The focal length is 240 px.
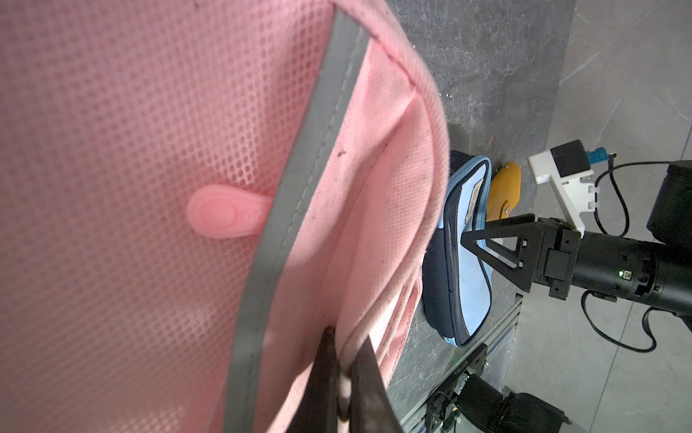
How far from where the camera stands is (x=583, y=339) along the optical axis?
21.73 inches

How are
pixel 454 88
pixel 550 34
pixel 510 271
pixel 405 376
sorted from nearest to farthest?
pixel 510 271 < pixel 454 88 < pixel 405 376 < pixel 550 34

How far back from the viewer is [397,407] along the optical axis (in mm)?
333

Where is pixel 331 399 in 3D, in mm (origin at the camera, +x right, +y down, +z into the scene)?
(-3, 46, 61)

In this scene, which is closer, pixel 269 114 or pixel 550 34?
pixel 269 114

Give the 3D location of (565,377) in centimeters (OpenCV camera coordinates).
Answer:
(53.6, 39.0, 58.8)

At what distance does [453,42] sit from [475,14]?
5.0cm

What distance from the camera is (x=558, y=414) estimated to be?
1.145 ft

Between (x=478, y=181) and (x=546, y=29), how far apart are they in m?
0.330

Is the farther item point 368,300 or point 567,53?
point 567,53

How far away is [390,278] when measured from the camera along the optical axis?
76 millimetres

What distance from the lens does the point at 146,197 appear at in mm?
52

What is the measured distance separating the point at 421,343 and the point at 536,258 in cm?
18.9

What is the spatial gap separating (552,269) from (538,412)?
0.275 metres

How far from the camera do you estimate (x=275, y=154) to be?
58 millimetres

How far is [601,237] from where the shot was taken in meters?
0.228

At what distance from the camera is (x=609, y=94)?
1.559 ft
